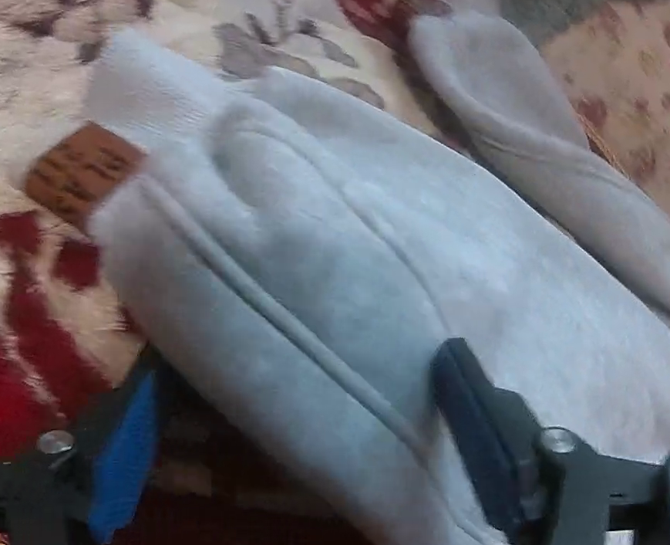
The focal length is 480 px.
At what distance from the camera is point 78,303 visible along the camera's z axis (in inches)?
5.56

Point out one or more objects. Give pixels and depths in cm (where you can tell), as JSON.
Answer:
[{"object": "brown label", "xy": [83, 174]}, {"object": "light grey sweatpants", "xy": [372, 289], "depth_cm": 12.3}]

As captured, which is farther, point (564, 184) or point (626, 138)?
point (626, 138)

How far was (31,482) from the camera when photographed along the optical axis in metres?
0.06

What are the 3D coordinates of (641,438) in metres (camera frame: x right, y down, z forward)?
(0.155, 0.088, 0.193)

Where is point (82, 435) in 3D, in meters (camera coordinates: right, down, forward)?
(-0.048, 0.033, 0.078)

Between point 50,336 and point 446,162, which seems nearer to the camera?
point 50,336

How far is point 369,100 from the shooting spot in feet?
0.94

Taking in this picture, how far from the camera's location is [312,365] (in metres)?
0.11

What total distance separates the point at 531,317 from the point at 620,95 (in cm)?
32.6

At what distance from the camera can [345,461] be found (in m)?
0.11

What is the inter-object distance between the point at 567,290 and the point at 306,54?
219 mm

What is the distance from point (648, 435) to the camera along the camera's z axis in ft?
0.64

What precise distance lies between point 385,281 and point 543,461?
0.213 ft

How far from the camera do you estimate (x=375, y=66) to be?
1.072ft

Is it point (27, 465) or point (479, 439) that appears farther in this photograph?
point (479, 439)

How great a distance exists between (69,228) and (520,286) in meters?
0.18

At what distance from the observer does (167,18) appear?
22.6 cm
